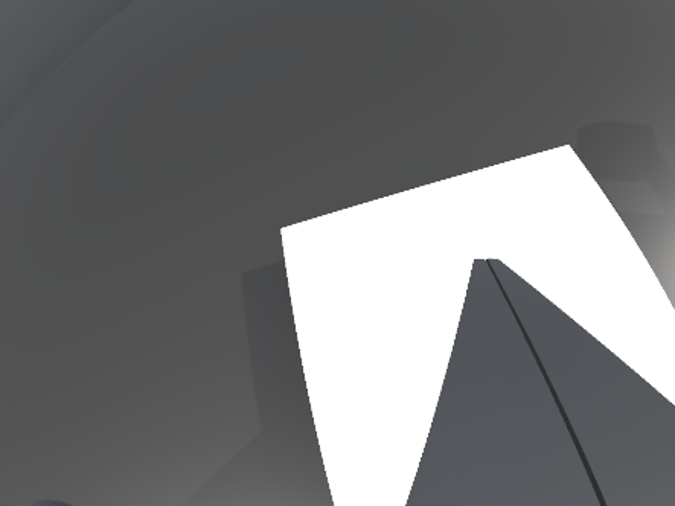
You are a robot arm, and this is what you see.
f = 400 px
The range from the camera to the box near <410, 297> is 5.7 inches.
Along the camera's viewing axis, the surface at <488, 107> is 8.7 inches out.
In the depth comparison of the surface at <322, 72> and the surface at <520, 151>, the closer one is the surface at <520, 151>.
